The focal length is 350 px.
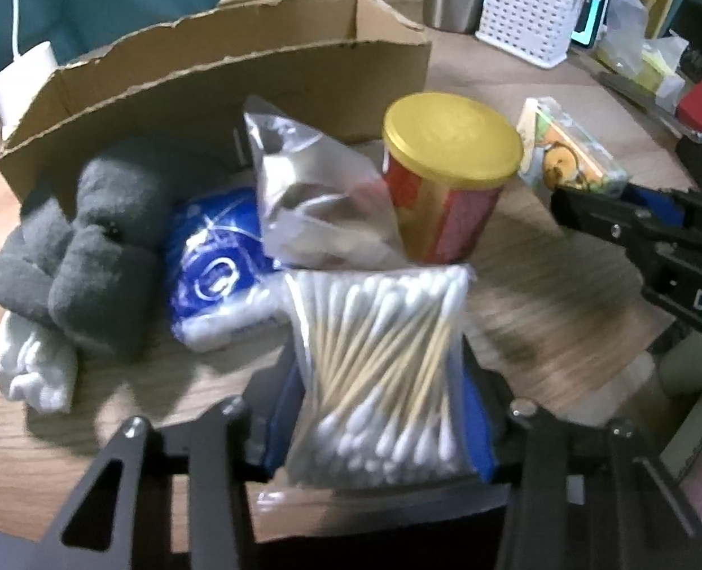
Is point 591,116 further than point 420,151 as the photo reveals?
Yes

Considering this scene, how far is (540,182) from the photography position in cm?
15.1

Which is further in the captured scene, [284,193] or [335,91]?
[335,91]

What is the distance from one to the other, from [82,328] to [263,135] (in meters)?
0.110

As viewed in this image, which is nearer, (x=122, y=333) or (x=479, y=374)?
(x=479, y=374)

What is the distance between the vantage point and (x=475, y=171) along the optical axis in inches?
4.30

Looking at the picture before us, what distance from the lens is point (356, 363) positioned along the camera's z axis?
101 mm

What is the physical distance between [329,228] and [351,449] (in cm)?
7.3

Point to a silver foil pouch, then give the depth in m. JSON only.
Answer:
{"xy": [316, 195], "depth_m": 0.120}

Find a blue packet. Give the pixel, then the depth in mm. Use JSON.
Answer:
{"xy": [214, 263], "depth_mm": 138}

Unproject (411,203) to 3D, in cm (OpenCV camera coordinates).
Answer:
(2.3, -3.2, 13.1)

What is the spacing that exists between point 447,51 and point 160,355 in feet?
1.185

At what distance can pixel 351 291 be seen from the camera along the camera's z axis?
108mm

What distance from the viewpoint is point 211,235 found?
14.3cm

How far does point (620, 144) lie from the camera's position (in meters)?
0.226

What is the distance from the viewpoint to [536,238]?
17.0 centimetres

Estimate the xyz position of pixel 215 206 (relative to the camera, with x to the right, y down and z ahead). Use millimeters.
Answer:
(-64, -36, 151)

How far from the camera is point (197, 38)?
19.1 centimetres

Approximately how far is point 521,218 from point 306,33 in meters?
0.211
